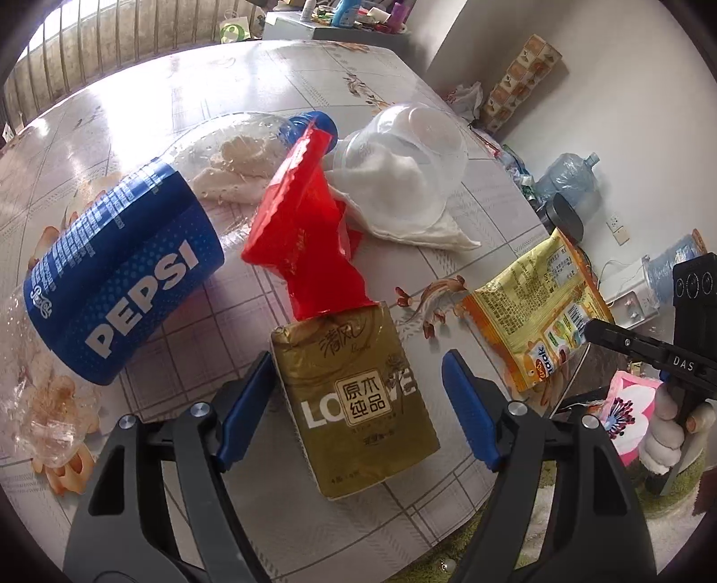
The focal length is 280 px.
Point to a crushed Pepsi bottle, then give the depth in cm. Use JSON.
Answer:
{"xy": [126, 278], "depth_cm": 6.3}

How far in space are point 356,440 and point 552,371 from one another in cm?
14.7

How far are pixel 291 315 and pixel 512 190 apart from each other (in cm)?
28.5

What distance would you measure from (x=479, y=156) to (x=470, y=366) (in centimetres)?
25.3

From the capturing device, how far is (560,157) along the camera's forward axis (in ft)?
3.522

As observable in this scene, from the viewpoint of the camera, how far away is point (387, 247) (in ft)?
0.578

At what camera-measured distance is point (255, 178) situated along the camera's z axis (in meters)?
0.158

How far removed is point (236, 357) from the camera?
0.390 feet

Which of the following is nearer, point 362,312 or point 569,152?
point 362,312

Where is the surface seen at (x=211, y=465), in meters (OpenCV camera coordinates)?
(-0.038, 0.045, 0.051)

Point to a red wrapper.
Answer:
[300, 233]

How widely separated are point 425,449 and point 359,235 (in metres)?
0.126

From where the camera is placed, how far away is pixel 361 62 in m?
0.322

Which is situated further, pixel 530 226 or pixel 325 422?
pixel 530 226

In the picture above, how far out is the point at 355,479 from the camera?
0.087 m

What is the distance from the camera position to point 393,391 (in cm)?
10.5

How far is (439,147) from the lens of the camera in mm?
131

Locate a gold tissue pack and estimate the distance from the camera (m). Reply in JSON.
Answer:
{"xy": [359, 399], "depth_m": 0.100}

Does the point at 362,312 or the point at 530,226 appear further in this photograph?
the point at 530,226

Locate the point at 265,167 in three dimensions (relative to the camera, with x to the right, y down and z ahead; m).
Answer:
(-0.060, -0.074, 0.156)
